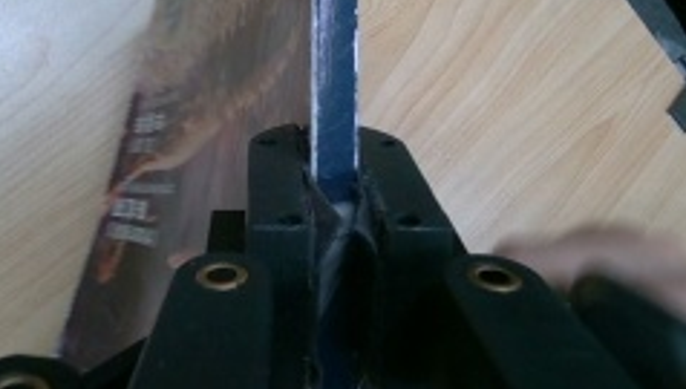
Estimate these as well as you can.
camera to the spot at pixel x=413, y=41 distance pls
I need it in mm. Roughly 361 mm
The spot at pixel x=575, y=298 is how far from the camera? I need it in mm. Roughly 171 mm
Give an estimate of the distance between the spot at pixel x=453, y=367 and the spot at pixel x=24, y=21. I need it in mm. Roughly 262 mm
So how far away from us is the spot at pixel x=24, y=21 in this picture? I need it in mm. Roughly 260 mm
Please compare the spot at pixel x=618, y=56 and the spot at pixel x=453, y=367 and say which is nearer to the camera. The spot at pixel x=453, y=367
